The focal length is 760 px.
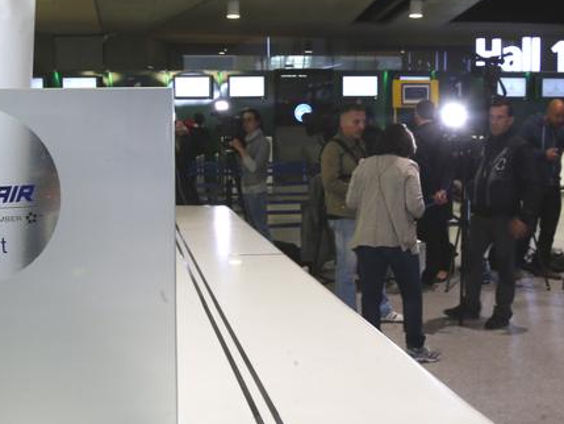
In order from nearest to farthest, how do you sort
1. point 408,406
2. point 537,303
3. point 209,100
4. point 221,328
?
point 408,406
point 221,328
point 537,303
point 209,100

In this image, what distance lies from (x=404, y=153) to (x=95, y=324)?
3264 millimetres

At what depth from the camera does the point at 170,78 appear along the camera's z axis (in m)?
8.49

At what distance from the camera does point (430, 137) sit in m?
5.75

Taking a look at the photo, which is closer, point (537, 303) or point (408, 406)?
point (408, 406)

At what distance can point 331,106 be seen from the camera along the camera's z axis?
8.66m

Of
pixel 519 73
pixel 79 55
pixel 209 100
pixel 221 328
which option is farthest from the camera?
pixel 79 55

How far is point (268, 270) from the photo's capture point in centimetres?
238

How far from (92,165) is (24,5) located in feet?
2.52

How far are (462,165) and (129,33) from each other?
7690mm

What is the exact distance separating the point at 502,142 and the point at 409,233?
1218 mm

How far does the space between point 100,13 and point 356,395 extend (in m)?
9.70

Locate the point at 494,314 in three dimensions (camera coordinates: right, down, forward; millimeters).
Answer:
(1338, 639, 4821)

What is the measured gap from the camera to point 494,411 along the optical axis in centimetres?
336

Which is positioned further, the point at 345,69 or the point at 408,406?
the point at 345,69

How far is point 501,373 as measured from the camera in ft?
12.9

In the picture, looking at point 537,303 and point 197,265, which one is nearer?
point 197,265

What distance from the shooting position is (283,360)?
138cm

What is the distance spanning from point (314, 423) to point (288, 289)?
1003 mm

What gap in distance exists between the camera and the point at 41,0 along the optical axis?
886 centimetres

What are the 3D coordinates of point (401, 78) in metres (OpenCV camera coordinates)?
(1.45, -1.61, 9.15)

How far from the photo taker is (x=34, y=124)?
0.77 meters

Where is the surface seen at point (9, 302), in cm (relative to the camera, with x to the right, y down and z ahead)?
(-28, 9, 78)
